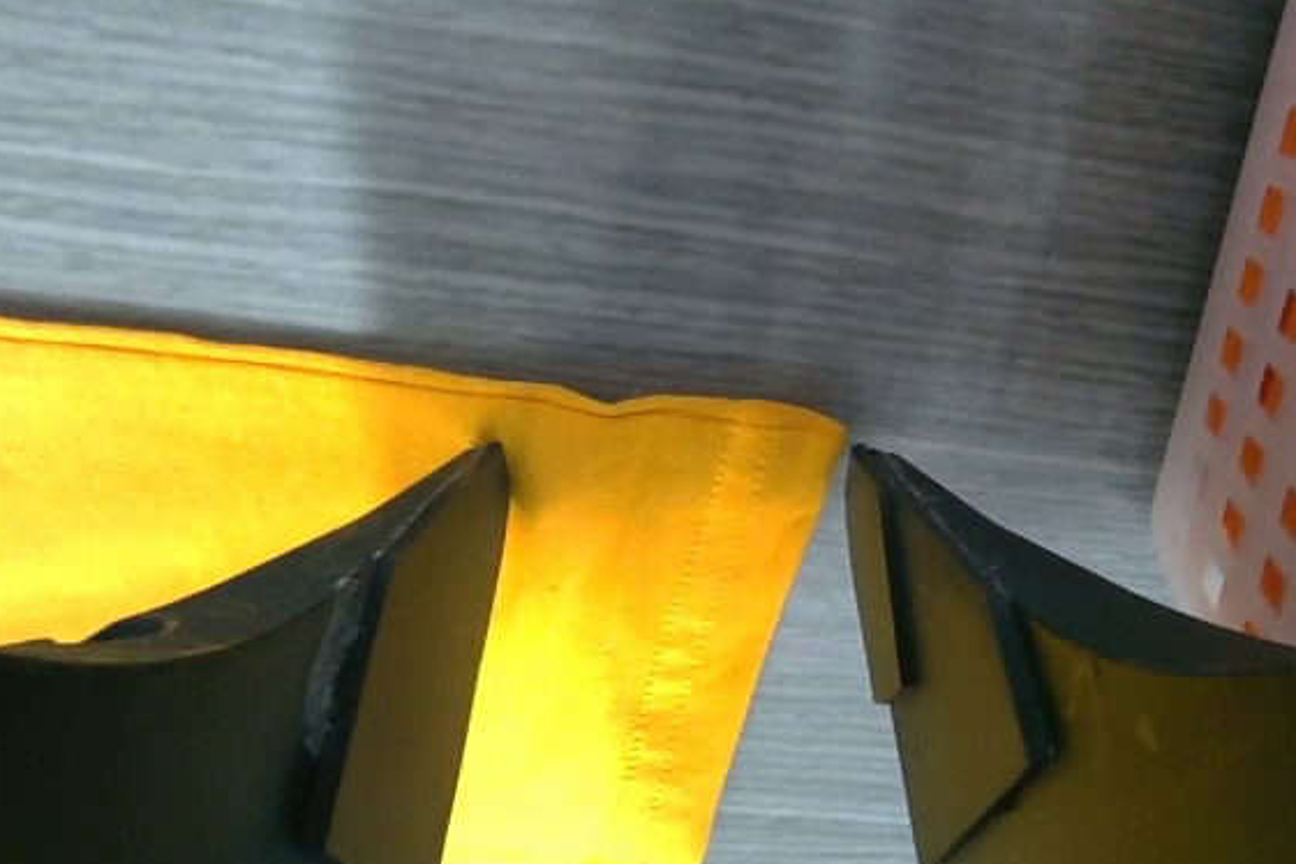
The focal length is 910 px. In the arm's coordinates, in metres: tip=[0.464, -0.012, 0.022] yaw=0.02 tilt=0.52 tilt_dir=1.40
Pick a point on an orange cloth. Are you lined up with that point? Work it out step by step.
Orange cloth: at (132, 467)
Going straight down, the gripper lands at: (674, 455)
Offset right in the image ≈ -0.089 m
Offset up in the image ≈ 0.002 m
Image right, in the arm's axes = (cos(yaw), sin(yaw)) = (cos(0.02), sin(0.02)) = (1.000, 0.020)
Image up, in the arm's axes = (-sin(yaw), cos(yaw)) = (-0.020, 1.000)
Move = offset right × image right + offset up × image up = -0.089 × (1.000, 0.020) + 0.002 × (-0.020, 1.000) = (-0.089, 0.000) m
New position = tip + move = (0.464, -0.012) + (-0.089, 0.000) = (0.375, -0.012) m
Length of the move = √((-0.089)² + 0.000²) = 0.089 m
Lined up (within 0.02 m)? 0.089 ≥ 0.02, so no
